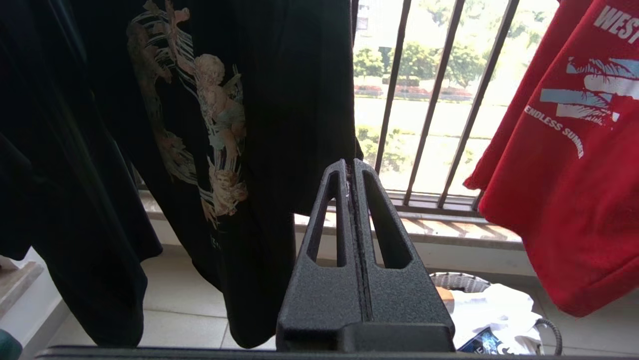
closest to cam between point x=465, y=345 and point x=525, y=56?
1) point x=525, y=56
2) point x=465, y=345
2) point x=465, y=345
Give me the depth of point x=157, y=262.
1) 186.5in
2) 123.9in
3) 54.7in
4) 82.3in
3) 54.7in
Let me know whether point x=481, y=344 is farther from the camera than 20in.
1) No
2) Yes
2) Yes
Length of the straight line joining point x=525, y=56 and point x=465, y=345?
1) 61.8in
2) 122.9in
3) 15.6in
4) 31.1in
4) 31.1in
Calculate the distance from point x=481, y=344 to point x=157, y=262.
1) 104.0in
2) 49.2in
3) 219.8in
2) 49.2in
